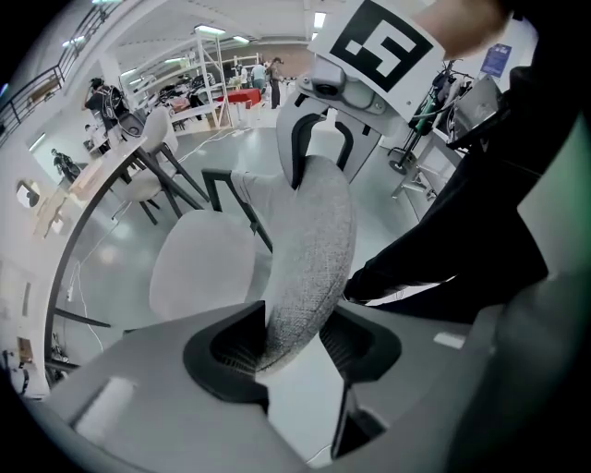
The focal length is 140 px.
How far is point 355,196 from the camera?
1.191 meters

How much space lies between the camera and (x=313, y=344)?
649 millimetres

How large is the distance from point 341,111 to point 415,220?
60.24 inches

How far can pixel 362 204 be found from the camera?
1144 mm

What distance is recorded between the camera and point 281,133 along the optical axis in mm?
133

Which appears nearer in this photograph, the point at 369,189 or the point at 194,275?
the point at 194,275

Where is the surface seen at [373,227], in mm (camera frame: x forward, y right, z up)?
(1025, 675, 48)

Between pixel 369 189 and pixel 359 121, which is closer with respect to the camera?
pixel 359 121

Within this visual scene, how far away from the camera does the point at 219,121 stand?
189.7 centimetres

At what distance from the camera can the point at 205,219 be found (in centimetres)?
52.0

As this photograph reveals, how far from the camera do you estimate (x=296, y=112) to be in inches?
4.56

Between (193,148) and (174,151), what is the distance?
1.490 metres

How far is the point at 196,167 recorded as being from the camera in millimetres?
1363

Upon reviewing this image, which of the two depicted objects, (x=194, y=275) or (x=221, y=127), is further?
(x=221, y=127)

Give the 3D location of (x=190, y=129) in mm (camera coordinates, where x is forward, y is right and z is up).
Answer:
(2045, -2017, 2108)

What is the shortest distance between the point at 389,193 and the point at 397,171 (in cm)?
61.8

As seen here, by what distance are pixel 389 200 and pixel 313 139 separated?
1.357m
